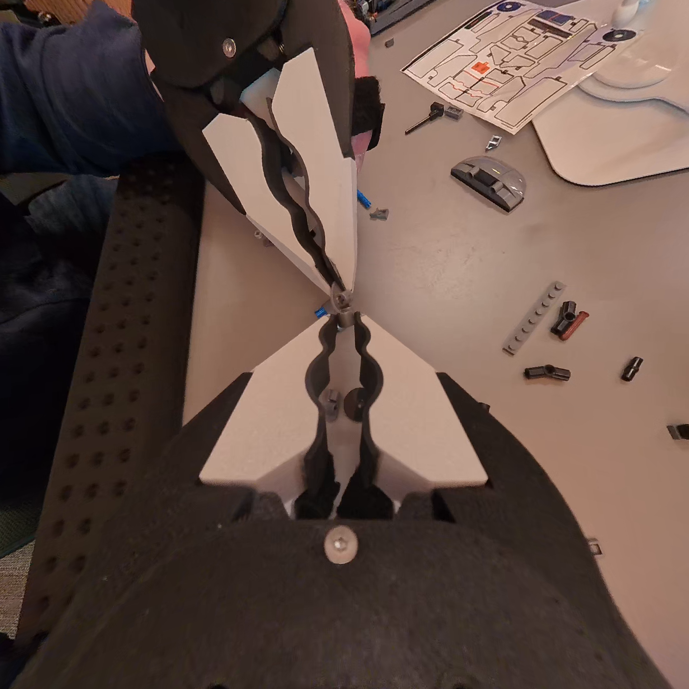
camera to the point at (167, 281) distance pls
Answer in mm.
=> approximately 258 millimetres
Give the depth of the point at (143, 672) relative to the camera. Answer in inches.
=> approximately 1.5 inches
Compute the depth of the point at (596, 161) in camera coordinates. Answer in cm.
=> approximately 23.2 centimetres
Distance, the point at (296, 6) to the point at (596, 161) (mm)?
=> approximately 252 millimetres
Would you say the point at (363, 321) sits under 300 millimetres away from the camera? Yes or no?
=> yes
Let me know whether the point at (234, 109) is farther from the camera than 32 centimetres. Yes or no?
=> no
